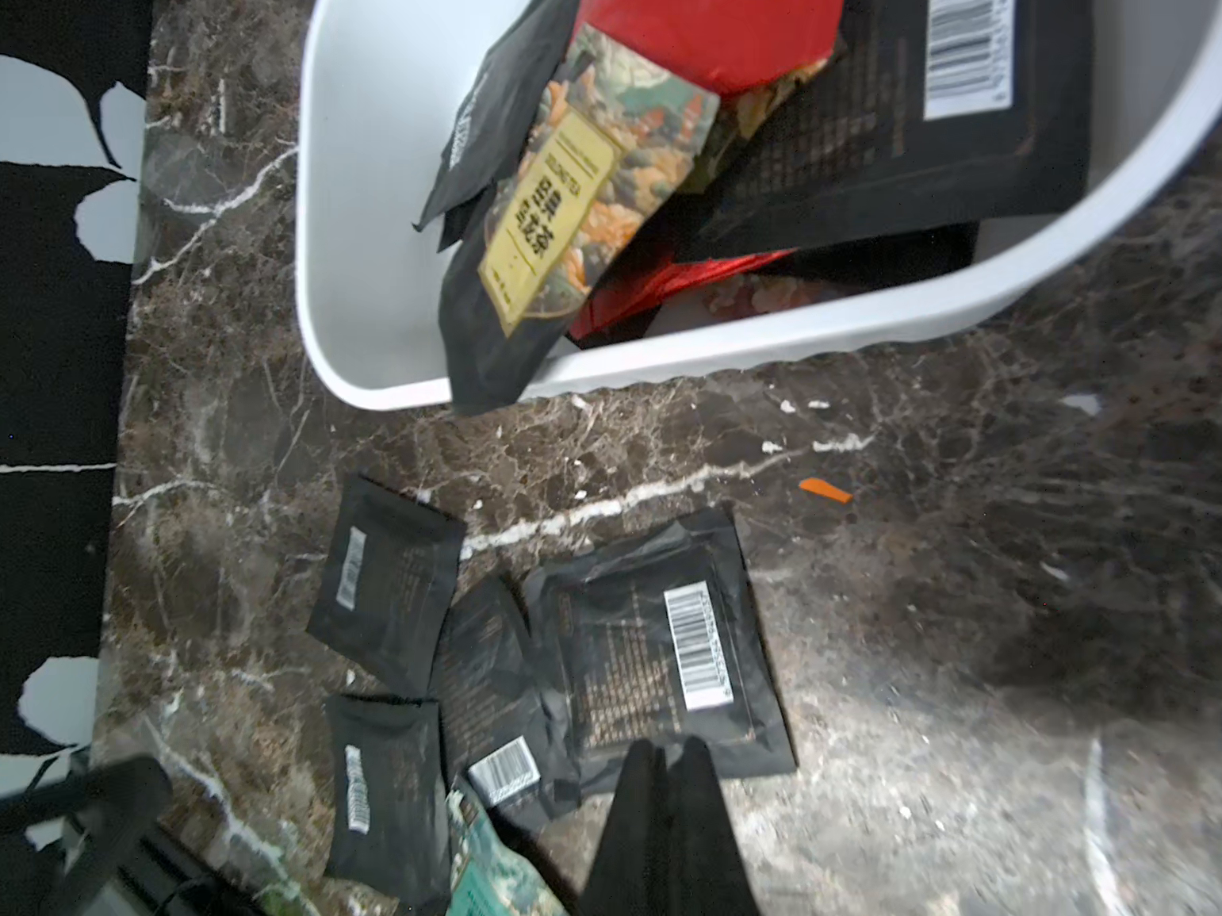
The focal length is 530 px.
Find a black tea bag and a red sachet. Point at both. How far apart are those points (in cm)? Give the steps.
Black tea bag: at (395, 550), depth ≈ 24.7 cm
Red sachet: at (728, 25), depth ≈ 12.0 cm
Difference across the image ≈ 19.1 cm
Depth difference = 24.7 - 12.0 = 12.7 cm
Total distance = √(difference across the image² + depth difference²) = √(19.1² + 12.7²) = 22.9 cm
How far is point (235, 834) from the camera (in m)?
0.309
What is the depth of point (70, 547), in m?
0.427
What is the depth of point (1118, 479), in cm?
13.0
